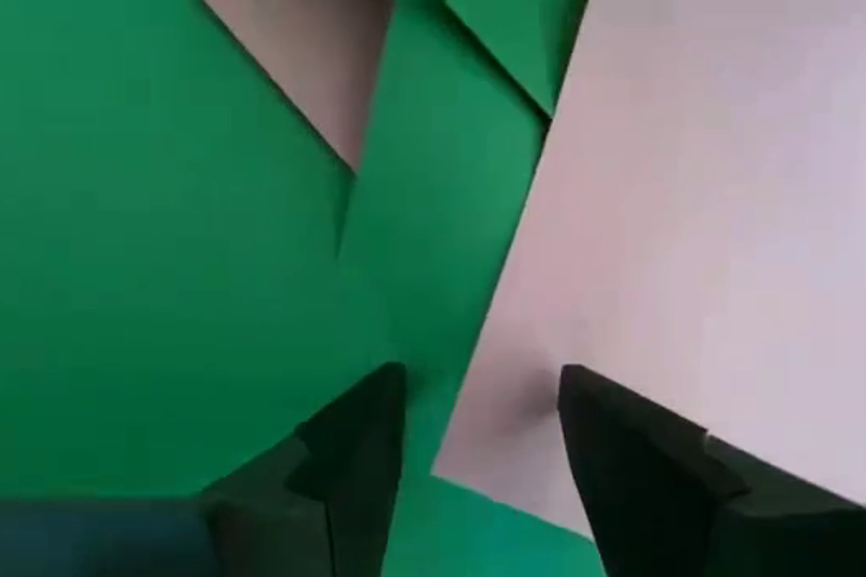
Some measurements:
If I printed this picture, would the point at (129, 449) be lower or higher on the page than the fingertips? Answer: Lower
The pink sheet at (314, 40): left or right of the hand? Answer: Left
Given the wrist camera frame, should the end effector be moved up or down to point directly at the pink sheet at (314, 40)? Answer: Up
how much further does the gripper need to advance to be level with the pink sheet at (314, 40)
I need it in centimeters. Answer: Around 2.1 cm
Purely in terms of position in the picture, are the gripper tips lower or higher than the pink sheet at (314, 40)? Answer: Lower
